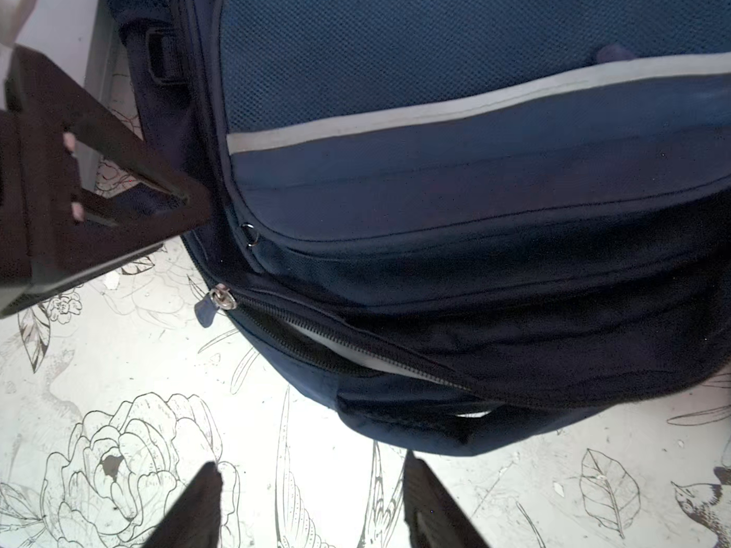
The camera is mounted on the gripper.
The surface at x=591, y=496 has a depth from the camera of 23 cm.
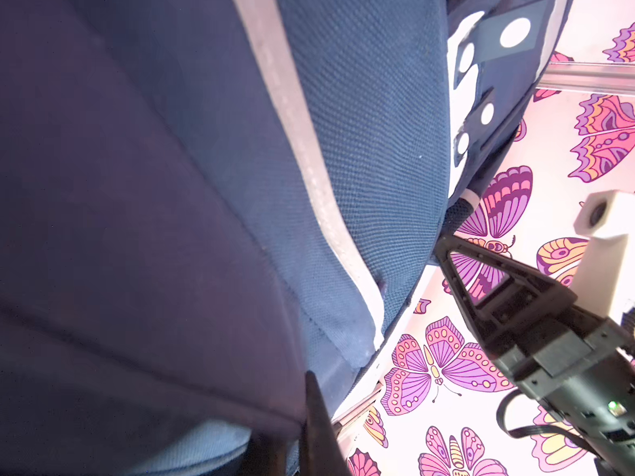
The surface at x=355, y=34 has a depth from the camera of 6 cm.
